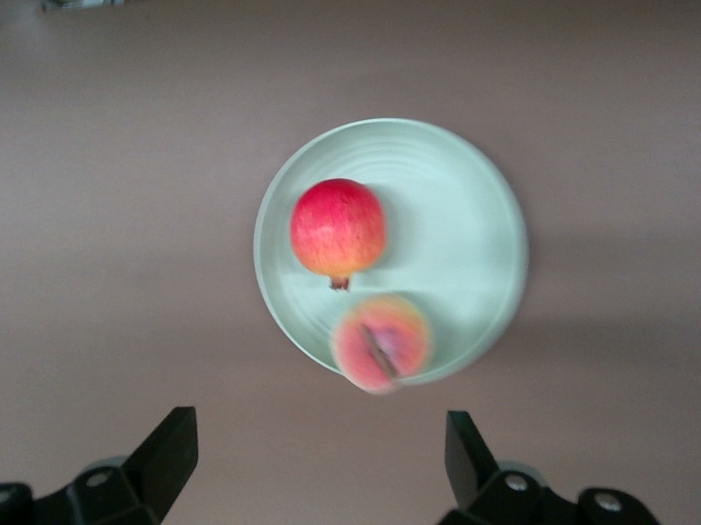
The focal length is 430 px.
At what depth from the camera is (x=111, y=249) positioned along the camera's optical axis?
440 mm

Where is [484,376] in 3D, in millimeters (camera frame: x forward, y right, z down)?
(380, 118, 101)

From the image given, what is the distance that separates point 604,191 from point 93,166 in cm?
47.6

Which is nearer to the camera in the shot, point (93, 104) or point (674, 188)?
point (674, 188)

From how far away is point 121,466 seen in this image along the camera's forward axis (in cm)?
11.3

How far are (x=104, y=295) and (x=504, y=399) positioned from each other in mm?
418

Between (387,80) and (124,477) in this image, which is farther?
(387,80)

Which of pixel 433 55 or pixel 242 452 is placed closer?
pixel 433 55

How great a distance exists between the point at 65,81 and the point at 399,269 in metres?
0.382

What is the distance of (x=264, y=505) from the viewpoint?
0.450m

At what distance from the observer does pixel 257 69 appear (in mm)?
378

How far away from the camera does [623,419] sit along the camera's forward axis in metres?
0.360

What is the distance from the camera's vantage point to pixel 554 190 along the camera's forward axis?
0.343m

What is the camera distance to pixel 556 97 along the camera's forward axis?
1.089 ft

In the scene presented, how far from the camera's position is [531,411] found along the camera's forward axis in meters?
0.375

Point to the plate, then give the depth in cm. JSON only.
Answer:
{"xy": [466, 234], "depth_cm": 36.0}

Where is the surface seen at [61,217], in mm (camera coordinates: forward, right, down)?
(447, -310, -50)

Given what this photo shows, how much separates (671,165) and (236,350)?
412mm
